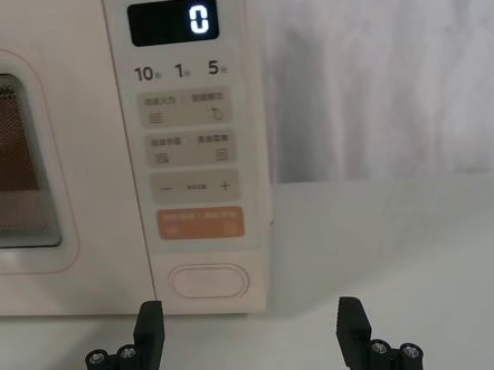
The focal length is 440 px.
What would a ruler say the button near (201, 281) is, lengthwise?

5.7 centimetres

how far away is the white cloth near (427, 45) from the button near (201, 281)

46.3 centimetres

